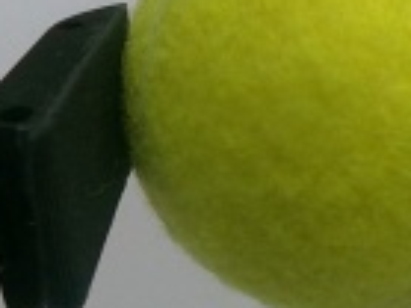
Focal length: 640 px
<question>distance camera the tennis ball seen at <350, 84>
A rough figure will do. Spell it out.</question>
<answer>two inches</answer>
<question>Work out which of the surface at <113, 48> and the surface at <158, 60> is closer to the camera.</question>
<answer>the surface at <158, 60></answer>
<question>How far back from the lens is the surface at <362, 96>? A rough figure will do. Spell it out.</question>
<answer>two inches</answer>
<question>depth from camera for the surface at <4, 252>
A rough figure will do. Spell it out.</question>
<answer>three inches</answer>
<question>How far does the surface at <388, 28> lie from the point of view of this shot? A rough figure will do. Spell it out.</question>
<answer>two inches</answer>
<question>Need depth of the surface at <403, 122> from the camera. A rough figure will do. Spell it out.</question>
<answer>two inches</answer>
